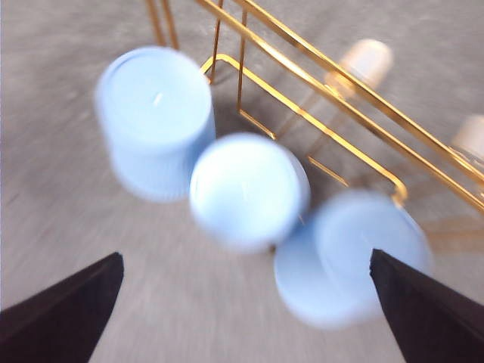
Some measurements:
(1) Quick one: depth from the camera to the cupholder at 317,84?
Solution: Approx. 0.157 m.
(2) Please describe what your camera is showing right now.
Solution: A blurry close view shows several pale blue, rounded objects that look like cups beside a gold wire rack on a grey surface, with two dark gripper tips at the lower corners.
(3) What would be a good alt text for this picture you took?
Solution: Blurry wrist-camera view of pale blue cup-like objects by a gold wire rack.
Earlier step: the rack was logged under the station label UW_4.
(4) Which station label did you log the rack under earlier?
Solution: The rack was logged under station label UW_4.
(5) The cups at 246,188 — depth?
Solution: Approx. 0.174 m.
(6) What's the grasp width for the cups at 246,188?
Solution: Approx. 0.060 m.
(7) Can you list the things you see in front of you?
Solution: I see light blue cup-like objects, a gold wire rack and dark gripper fingers over a grey surface.
